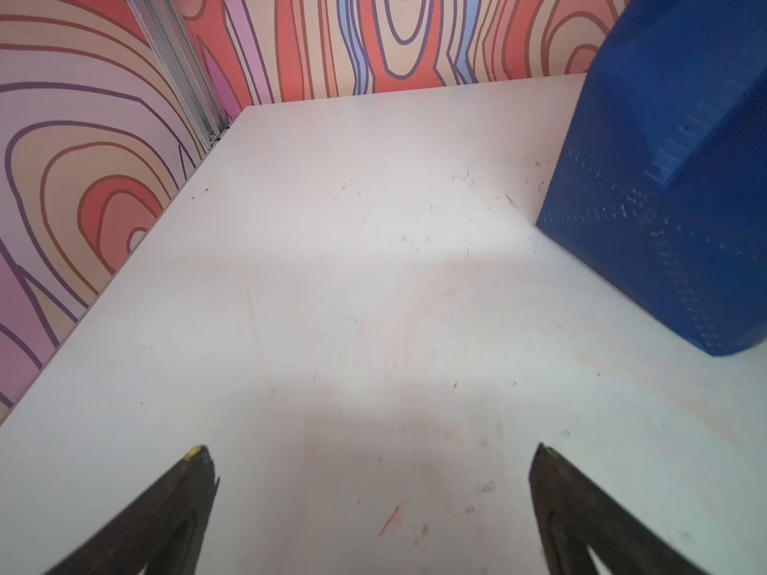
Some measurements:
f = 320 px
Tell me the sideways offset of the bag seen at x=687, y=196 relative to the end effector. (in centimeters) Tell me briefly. 13.5 cm to the right, roughly.
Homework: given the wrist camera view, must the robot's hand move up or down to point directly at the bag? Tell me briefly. Up, in the camera frame.
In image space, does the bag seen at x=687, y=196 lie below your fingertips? No.
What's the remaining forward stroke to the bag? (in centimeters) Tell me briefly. 7.4 cm more.
